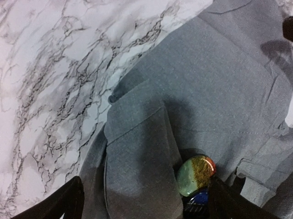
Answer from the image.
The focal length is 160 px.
Prompt: How far does the camera sit from the brooch at [196, 174]? In millimeters, please.
Response: 128

Prompt: Tell me how far it is between the brooch at [196, 174] and point [234, 40]. In millimeters, please.
Response: 147

Prompt: Is point [234, 40] more than 200 mm from where the picture was taken? Yes or no?
Response: no

Prompt: What margin of depth does point [223, 113] have over point [82, 191]? In millimeters, please.
Response: 50

Prompt: Where along the depth axis is point [138, 17], counting from the camera? In millimeters, please.
Response: 153

Prompt: What's the camera's distance to point [77, 158]? In millimeters, please.
Response: 150

Prompt: I'd like the distance from the camera to point [60, 144]. In millimeters, please.
Response: 151

Prompt: What's the depth of point [39, 166] in this frame? In millimeters, please.
Response: 151

